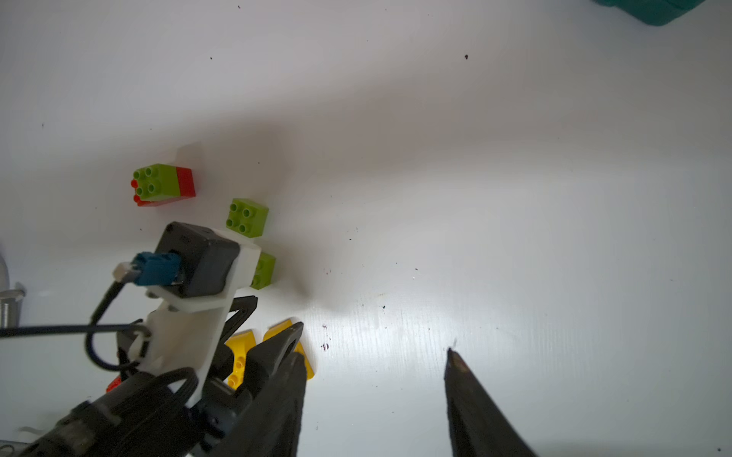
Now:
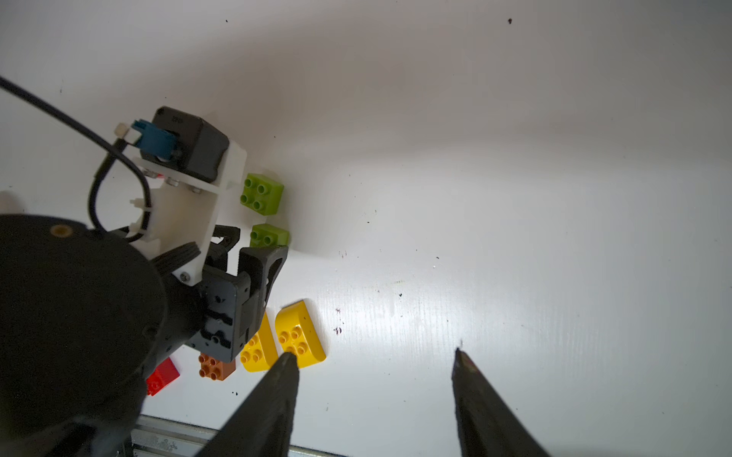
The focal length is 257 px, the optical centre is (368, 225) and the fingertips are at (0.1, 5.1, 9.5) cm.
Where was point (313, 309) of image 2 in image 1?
[299, 327]
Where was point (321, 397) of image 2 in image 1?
[311, 415]
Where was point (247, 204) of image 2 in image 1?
[233, 228]
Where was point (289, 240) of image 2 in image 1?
[275, 262]
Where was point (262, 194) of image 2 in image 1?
[248, 217]
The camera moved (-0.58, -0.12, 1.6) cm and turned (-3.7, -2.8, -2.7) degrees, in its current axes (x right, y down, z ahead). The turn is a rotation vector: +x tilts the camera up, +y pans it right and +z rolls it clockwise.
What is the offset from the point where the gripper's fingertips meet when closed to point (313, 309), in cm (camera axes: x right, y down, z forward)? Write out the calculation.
In image 1: (299, 327)
Lens distortion: small
Corrected for the turn = (299, 327) rotated by (3.7, 2.8, 2.7) degrees = (310, 304)
Parallax in y = 304 - 309 = -5 px, too small to triangulate
Estimated depth ≈ 27.3 cm
Right of the camera ≈ -5.9 cm
Down from the camera ≈ 8.3 cm
From the fingertips = (right, down, depth) - fingertips = (-5.9, 8.3, 27.3) - (0.1, 5.1, 9.5) = (-6.0, 3.2, 17.8) cm
Is that point where the fingertips would close? no
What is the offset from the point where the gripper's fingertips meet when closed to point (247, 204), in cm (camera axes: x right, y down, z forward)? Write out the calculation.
In image 1: (233, 228)
Lens distortion: small
Corrected for the turn = (233, 228) rotated by (3.7, 2.8, 2.7) degrees = (249, 206)
Parallax in x = 249 - 247 = 2 px, too small to triangulate
Estimated depth ≈ 26.2 cm
Right of the camera ≈ -12.4 cm
Down from the camera ≈ -2.0 cm
From the fingertips = (right, down, depth) - fingertips = (-12.4, -2.0, 26.2) - (0.1, 5.1, 9.5) = (-12.5, -7.1, 16.7) cm
Is that point where the fingertips would close? no
